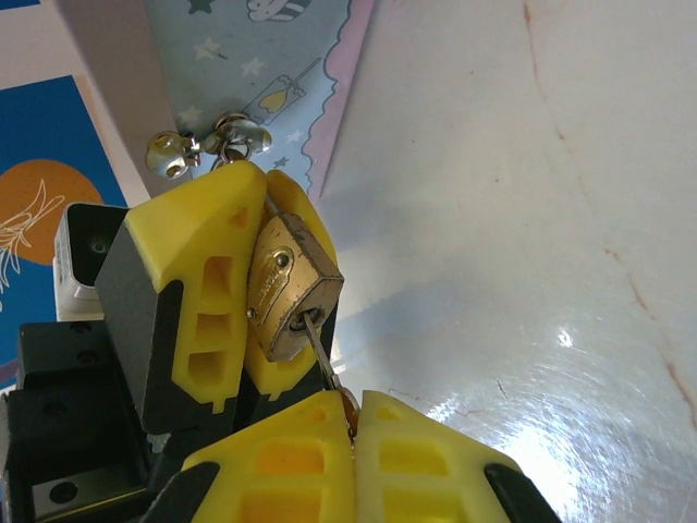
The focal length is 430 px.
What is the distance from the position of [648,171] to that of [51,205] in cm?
78.0

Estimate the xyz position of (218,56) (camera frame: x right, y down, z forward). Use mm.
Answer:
(-33, -53, 109)

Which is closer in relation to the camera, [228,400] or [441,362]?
[228,400]

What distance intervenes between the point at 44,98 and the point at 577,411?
0.814 meters

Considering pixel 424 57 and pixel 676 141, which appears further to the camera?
pixel 424 57

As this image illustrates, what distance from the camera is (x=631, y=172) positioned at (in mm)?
72

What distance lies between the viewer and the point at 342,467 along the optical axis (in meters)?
0.062

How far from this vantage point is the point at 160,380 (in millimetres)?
103

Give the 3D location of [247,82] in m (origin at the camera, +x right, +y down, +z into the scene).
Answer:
(-0.028, -0.050, 0.119)

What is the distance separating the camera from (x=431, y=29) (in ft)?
0.337

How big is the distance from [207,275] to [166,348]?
0.79 inches

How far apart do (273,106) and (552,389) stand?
0.114 metres

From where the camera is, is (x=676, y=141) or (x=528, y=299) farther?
(x=528, y=299)

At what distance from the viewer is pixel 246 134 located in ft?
0.445

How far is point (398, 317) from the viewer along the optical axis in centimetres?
19.1

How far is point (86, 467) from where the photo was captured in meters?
0.120

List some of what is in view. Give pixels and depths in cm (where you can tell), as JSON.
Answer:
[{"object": "key", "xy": [318, 340]}, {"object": "padlock", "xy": [289, 289], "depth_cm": 10.3}]

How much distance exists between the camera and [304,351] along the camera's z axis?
0.424 feet
